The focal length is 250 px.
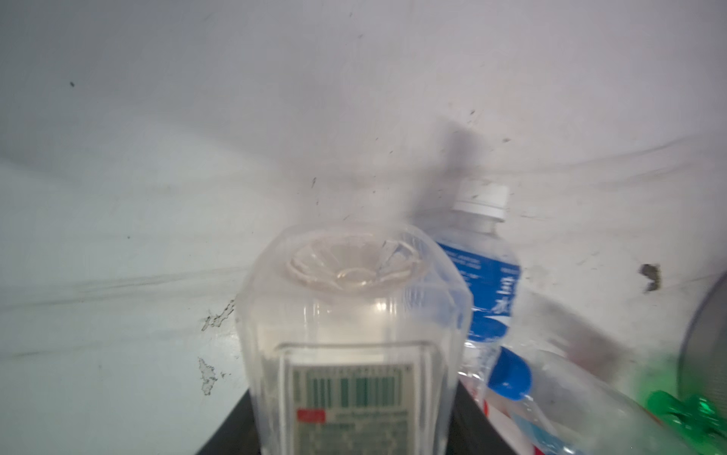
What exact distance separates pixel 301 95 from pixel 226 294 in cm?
14.0

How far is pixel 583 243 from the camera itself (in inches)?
8.55

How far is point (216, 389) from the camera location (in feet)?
0.630

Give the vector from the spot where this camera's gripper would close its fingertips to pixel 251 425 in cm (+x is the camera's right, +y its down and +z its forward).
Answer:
(-2.7, -0.3, -3.2)

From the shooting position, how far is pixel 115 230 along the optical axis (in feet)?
0.545

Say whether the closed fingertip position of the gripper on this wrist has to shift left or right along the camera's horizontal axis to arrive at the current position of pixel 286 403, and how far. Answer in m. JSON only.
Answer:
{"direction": "left", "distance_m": 0.017}

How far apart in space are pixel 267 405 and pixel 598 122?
11.13 inches

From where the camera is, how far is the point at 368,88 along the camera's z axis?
17.5cm

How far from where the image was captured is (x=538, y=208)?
0.676 feet

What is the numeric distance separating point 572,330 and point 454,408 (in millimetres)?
235

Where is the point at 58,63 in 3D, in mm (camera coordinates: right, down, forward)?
(-177, -89, 151)

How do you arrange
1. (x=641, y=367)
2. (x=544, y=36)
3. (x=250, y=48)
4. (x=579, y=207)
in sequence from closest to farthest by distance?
(x=250, y=48) < (x=544, y=36) < (x=579, y=207) < (x=641, y=367)

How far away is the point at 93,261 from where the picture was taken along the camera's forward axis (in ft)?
0.548

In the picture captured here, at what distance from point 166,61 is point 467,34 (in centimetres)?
19.9

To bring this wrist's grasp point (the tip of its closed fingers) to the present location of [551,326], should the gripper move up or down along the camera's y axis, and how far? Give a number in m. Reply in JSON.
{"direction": "down", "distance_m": 0.034}

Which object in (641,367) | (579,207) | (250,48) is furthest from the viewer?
(641,367)

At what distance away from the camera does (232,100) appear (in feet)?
0.542

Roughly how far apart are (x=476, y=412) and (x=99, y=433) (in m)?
0.265

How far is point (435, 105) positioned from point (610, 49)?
0.485ft

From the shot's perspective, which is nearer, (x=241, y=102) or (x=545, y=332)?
(x=241, y=102)

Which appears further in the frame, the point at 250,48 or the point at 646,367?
the point at 646,367

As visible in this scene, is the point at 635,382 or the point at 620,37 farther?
the point at 635,382

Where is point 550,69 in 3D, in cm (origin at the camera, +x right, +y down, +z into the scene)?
(14.5, -10.8, 19.1)

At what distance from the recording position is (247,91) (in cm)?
16.6

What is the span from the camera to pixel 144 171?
0.164 meters

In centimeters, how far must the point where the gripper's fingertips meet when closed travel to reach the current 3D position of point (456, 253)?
8.7

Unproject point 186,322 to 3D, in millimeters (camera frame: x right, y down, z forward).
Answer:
(-122, 65, 181)
